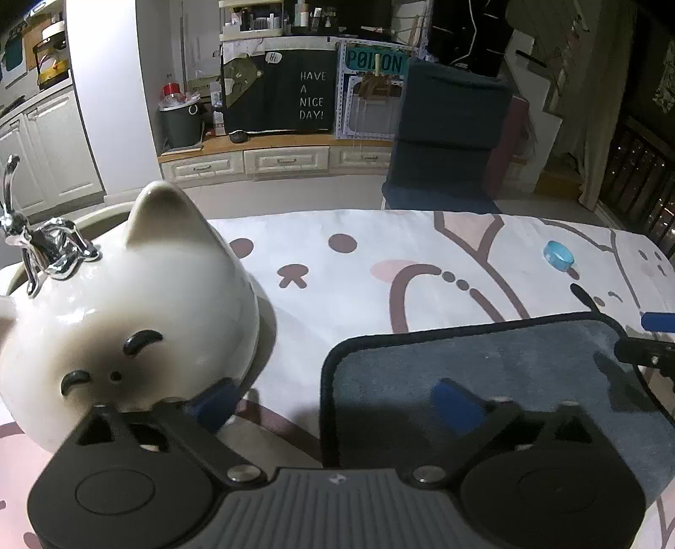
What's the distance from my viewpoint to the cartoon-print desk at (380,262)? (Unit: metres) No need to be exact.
Looks like 0.26 metres.
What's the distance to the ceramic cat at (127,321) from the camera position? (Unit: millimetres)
I'd estimate 103 millimetres.
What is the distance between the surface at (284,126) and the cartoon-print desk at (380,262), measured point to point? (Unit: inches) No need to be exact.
Approximately 65 inches.
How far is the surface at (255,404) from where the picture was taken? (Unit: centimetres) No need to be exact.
The surface at (255,404) sits about 18 centimetres away.
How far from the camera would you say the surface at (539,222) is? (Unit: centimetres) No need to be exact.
Looks like 33 centimetres.
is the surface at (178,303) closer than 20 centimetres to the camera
yes
